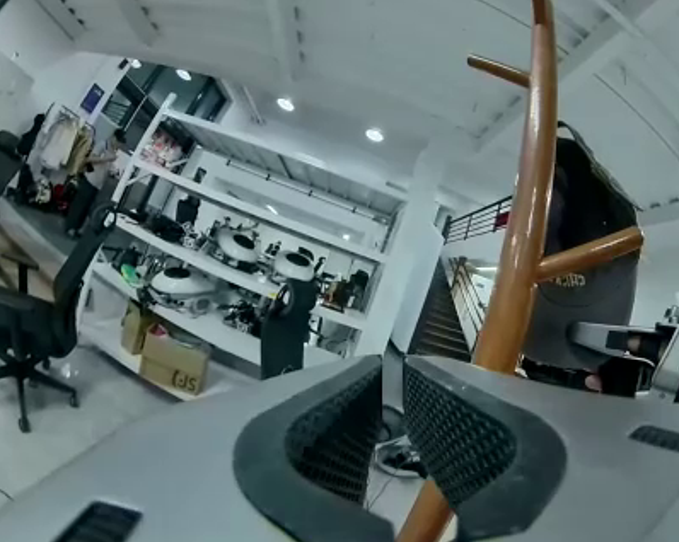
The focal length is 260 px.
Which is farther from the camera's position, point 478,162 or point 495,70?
point 478,162

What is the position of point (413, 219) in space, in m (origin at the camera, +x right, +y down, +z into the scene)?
(0.595, -0.419, 1.995)

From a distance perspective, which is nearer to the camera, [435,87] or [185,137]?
[435,87]

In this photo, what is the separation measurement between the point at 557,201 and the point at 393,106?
2.415 m

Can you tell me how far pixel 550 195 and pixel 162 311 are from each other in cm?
199.1

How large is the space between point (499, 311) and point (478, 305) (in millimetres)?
5303

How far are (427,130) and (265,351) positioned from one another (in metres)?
2.245

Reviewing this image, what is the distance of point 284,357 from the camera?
123.4 cm

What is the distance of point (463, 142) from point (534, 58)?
2338 millimetres

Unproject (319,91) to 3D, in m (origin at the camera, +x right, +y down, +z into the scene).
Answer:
(-0.255, -1.736, 2.180)

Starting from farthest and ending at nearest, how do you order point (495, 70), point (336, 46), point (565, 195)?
1. point (336, 46)
2. point (565, 195)
3. point (495, 70)

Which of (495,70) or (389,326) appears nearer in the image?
(495,70)

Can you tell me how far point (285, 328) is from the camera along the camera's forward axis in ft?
3.951

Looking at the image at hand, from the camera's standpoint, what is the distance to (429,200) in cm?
201.2

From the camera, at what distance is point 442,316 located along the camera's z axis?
483.2 centimetres

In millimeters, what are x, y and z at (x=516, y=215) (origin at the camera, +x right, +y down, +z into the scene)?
(137, -41, 168)

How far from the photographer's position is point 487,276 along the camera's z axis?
501.2 cm

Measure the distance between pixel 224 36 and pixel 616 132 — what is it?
363.3 centimetres

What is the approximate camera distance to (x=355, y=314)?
1749 mm

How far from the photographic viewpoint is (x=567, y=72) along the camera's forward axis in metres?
0.852

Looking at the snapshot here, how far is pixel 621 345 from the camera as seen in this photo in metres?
0.162

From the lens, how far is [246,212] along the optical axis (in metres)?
1.762

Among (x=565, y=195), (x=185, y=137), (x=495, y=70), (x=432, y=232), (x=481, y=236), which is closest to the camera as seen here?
(x=495, y=70)
